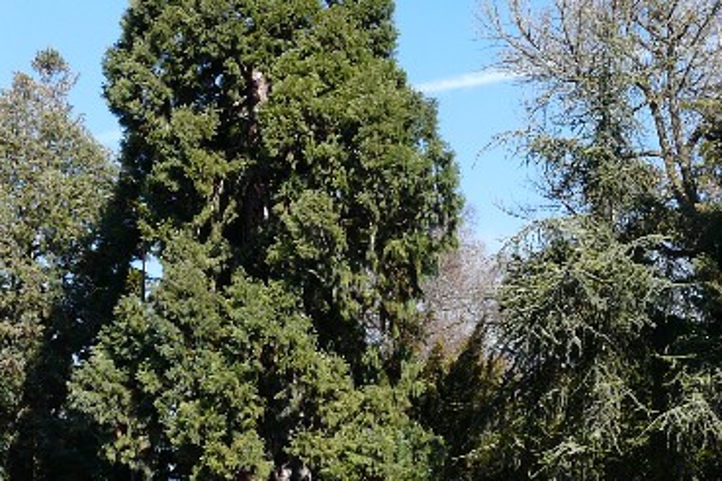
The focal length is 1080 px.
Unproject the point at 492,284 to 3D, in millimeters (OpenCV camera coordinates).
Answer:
(3634, 1216, 29759)

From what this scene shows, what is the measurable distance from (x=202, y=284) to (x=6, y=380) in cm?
1081

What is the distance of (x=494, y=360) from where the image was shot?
25.1 metres

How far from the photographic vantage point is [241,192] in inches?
987

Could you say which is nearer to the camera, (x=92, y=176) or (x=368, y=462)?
(x=368, y=462)

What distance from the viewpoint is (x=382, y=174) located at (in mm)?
23697

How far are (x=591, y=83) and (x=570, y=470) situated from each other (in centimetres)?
873

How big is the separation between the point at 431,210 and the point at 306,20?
5.33m

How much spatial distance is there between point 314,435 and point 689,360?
780 cm

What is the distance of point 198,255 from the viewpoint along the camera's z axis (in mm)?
23791

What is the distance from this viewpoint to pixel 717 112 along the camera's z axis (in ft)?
77.4

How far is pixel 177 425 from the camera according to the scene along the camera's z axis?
2216cm

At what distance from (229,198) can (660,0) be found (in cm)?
1161

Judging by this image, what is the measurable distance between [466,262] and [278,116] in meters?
19.7

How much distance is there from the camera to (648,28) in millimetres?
26348

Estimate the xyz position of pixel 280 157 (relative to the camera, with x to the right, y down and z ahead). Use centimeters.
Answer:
(-177, -184, 2393)

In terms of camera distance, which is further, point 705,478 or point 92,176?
point 92,176

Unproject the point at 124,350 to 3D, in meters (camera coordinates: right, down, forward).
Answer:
(-5.29, 2.47, 24.28)

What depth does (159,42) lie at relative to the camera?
25191 mm

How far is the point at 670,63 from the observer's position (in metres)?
25.9
